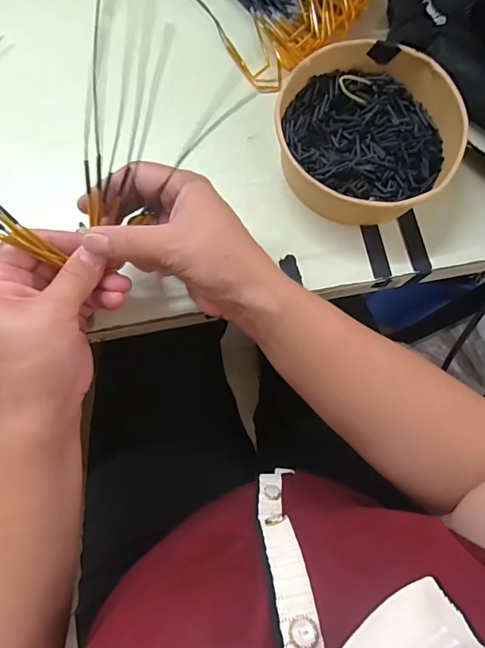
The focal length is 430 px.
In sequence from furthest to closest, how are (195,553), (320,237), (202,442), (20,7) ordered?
(202,442)
(20,7)
(320,237)
(195,553)

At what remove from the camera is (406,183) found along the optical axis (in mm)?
336

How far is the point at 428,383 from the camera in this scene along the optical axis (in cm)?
28.6

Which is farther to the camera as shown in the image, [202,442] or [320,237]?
[202,442]

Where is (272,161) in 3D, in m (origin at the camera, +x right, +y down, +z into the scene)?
(0.025, -0.138, 0.361)

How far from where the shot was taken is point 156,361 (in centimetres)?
56.6

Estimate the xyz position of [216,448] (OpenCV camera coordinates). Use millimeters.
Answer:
(-35, 165, 568)

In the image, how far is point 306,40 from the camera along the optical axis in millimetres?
375

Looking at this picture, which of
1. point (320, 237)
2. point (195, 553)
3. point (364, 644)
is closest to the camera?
point (364, 644)

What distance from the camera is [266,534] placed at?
0.25 meters

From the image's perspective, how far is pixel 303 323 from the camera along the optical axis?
26.9 cm

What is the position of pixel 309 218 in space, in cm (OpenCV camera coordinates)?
(5.5, -8.6, 34.9)

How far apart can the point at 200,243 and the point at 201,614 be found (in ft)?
0.64

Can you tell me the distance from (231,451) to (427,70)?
46.4 cm

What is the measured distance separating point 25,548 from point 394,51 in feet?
1.44

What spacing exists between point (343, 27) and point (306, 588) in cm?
41.4

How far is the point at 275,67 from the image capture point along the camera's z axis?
14.94 inches

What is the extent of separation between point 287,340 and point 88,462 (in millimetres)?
332

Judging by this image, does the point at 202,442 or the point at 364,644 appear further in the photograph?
the point at 202,442

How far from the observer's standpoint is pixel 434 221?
1.146 feet

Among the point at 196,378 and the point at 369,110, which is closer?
the point at 369,110

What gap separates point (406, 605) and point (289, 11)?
0.46m

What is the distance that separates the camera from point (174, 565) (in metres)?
0.26
